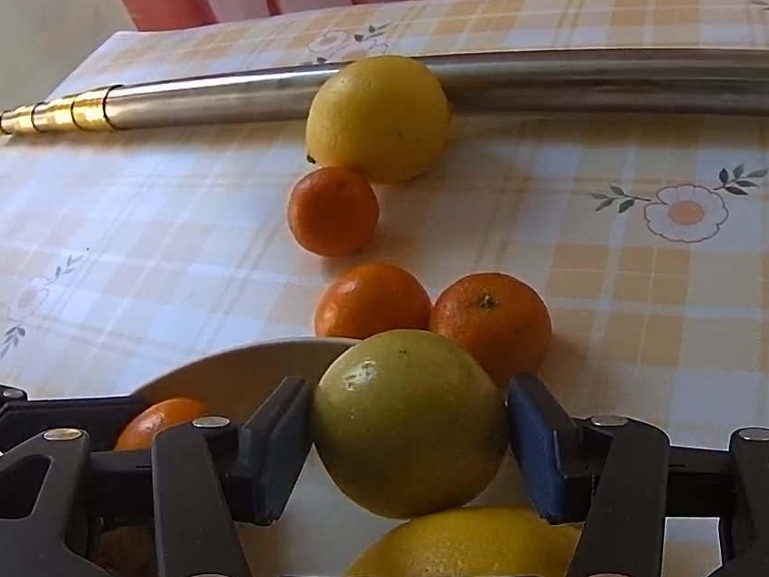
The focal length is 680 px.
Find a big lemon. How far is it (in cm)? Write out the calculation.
Location: (378, 119)
Endpoints: (315, 96), (446, 137)
Span in pixels = √((446 − 315)² + (137 − 96)²) = 137 px
Real span ≈ 5.6 cm
Depth = focal length × real span / span in pixels = 680 × 5.6 / 137 = 27.8 cm
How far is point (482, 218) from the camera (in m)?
0.267
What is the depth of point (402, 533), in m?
0.124
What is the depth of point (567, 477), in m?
0.094
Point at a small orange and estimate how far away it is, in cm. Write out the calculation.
Location: (495, 317)
Endpoints: (452, 284), (541, 359)
Span in pixels = √((541 − 452)² + (359 − 284)²) = 116 px
Real span ≈ 3.5 cm
Depth = focal length × real span / span in pixels = 680 × 3.5 / 116 = 20.5 cm
